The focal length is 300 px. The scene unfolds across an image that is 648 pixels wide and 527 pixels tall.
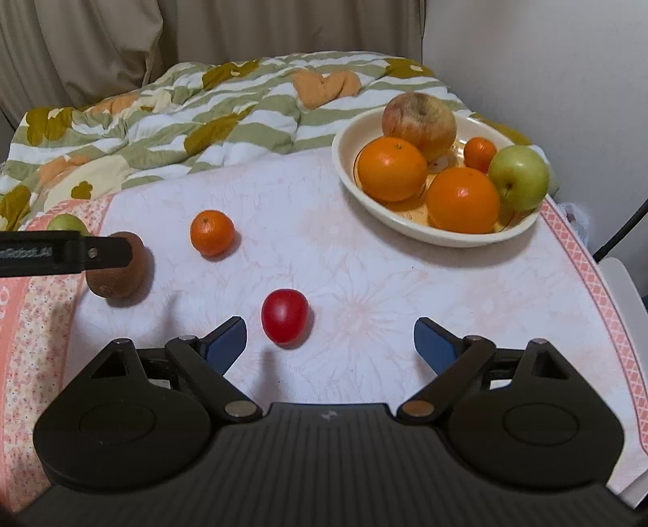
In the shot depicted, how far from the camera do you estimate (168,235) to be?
0.248 metres

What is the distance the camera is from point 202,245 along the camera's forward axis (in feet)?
0.715

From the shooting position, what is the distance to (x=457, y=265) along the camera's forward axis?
0.722 feet

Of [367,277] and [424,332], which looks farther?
[367,277]

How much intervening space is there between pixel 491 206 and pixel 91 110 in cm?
118.7

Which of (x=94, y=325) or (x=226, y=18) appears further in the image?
(x=226, y=18)

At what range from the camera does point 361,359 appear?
18.1cm

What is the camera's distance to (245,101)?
76.0 centimetres

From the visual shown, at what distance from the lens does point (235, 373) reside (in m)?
0.176

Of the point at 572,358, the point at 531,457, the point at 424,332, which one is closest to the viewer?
the point at 531,457

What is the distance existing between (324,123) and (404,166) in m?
0.560

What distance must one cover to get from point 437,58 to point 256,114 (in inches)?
34.43

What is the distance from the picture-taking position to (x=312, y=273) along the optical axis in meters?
0.221

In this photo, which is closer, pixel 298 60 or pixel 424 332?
pixel 424 332

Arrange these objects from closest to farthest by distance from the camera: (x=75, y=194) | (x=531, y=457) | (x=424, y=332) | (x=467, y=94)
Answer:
(x=531, y=457), (x=424, y=332), (x=75, y=194), (x=467, y=94)

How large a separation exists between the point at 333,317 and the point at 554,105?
811 millimetres

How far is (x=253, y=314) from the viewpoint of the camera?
0.202 metres

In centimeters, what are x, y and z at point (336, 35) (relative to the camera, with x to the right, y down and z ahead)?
(4.0, -99.2, 113.5)

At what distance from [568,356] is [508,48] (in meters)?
0.902

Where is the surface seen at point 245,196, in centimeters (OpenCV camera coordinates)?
(-7.7, -5.1, 27.2)

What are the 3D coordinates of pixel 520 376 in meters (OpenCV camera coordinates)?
(0.050, 0.033, 0.063)

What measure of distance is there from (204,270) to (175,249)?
0.041m

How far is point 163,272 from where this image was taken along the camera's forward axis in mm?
224
